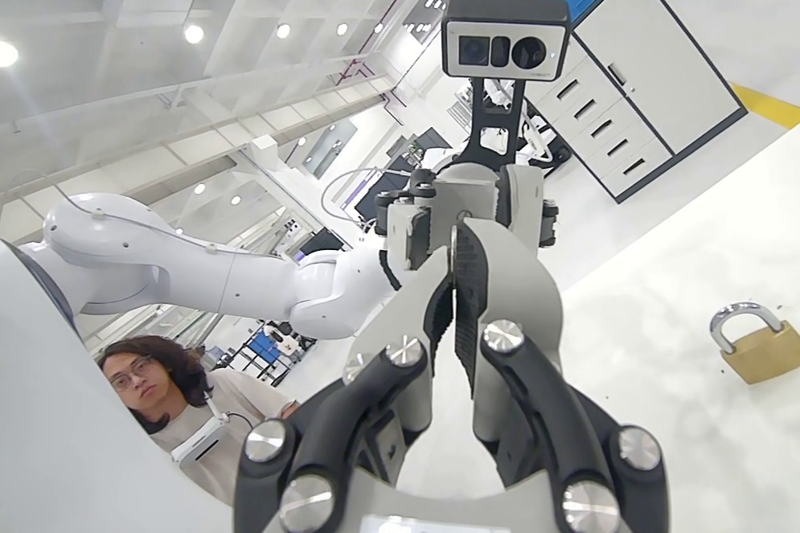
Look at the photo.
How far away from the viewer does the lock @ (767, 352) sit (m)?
~0.233 meters
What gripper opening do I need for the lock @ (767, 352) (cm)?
~4.1 centimeters
